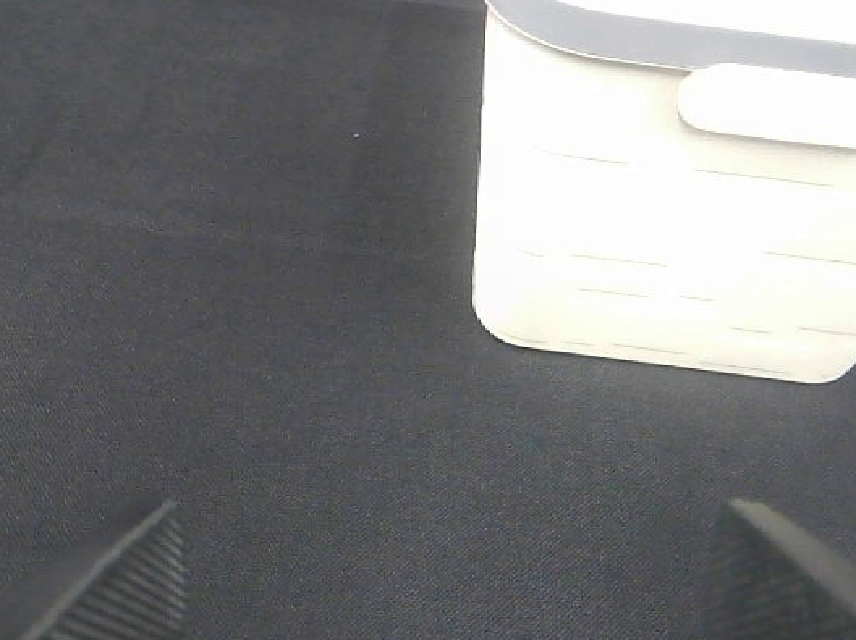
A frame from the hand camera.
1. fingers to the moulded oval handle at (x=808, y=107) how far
Around 24.5 centimeters
